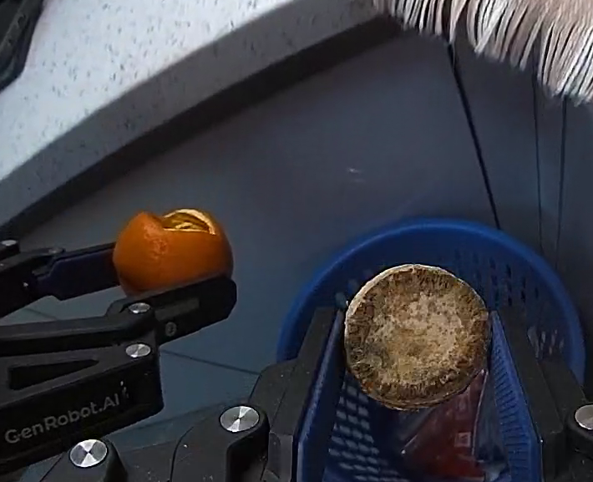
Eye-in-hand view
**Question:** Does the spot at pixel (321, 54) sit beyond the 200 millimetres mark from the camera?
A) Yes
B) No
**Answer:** A

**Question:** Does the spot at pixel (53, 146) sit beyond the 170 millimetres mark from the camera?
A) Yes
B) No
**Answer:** A

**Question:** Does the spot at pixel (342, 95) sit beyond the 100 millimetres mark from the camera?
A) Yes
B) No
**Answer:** A

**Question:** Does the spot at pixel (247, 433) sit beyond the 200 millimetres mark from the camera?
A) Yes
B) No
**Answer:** B

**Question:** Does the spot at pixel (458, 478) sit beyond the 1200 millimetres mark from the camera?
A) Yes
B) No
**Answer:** B

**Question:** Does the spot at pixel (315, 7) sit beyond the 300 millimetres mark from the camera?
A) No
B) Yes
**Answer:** A

